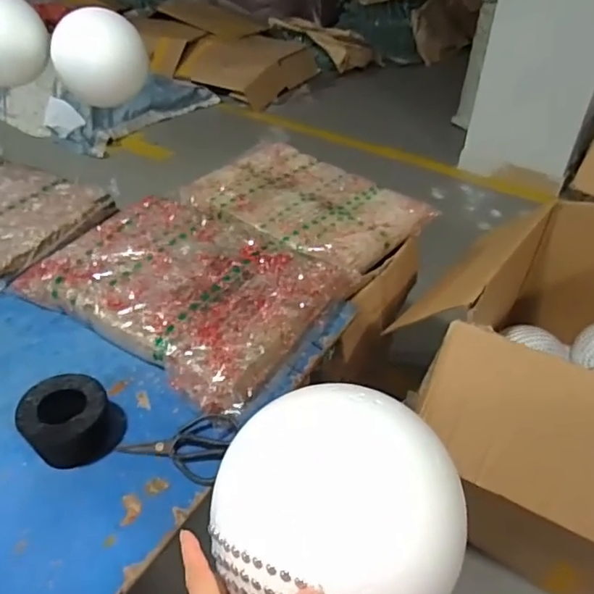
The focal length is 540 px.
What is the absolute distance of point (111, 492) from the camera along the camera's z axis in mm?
741

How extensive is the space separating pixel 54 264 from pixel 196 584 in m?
0.831

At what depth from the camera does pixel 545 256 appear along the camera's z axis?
58.65 inches

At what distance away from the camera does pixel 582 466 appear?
86.4cm

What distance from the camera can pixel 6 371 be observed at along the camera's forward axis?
0.923m

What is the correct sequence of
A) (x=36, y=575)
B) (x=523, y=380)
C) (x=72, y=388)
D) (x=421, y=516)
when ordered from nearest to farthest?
1. (x=421, y=516)
2. (x=36, y=575)
3. (x=72, y=388)
4. (x=523, y=380)

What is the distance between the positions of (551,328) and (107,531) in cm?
131.9

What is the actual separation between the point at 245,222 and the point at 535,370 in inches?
27.59

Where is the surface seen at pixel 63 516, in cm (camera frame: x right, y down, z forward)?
(-30.7, 28.9, 71.3)

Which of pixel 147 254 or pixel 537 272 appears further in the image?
pixel 537 272

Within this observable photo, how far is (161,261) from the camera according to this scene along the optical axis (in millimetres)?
1049

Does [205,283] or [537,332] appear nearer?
[205,283]

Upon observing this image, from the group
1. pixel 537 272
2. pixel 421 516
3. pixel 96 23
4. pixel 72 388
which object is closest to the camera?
pixel 421 516

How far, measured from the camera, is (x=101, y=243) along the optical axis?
3.588ft

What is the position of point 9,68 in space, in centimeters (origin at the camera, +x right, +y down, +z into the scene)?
(-66.1, -52.5, 124.7)

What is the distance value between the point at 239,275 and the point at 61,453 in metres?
0.423

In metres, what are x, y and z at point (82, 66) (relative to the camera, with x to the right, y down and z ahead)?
(-0.459, -0.493, 1.159)

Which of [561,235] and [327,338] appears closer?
[327,338]

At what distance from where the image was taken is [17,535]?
2.278ft

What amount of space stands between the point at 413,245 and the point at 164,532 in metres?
0.871

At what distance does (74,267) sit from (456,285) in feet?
2.530

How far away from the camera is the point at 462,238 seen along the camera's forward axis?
2626 mm

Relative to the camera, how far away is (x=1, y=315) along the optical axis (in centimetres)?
102.3
